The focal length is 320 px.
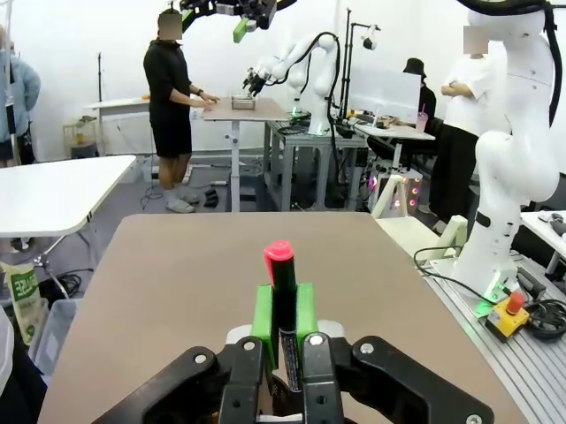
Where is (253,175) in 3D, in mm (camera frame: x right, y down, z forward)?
(-277, -385, 2865)

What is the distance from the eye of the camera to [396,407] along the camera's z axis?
0.282ft

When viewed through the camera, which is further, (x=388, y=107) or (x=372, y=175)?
(x=372, y=175)

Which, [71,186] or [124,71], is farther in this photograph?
[124,71]

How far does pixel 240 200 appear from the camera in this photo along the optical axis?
2.812 m

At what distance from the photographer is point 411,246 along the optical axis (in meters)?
1.078

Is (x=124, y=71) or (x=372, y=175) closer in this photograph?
(x=372, y=175)

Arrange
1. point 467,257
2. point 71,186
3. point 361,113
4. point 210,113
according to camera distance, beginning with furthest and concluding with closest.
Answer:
point 361,113, point 210,113, point 71,186, point 467,257

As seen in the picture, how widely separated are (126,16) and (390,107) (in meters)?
3.097

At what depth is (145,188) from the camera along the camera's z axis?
323.5 cm

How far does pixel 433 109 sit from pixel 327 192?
1.290 metres

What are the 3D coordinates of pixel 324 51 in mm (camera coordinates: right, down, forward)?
(279, -1163, 2029)

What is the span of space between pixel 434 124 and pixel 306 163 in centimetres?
126.7

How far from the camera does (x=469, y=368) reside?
36.1cm

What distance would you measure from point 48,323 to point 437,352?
1.627 meters

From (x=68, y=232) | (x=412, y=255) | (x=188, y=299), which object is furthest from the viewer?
(x=412, y=255)

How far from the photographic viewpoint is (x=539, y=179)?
491 millimetres

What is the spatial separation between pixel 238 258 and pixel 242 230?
99 mm

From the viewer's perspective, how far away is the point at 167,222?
2.216 ft

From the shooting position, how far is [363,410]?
0.315 meters

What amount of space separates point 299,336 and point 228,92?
3.774 meters

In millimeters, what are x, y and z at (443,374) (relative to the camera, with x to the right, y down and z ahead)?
(212, 208, 357)

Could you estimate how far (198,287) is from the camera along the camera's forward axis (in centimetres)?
49.8
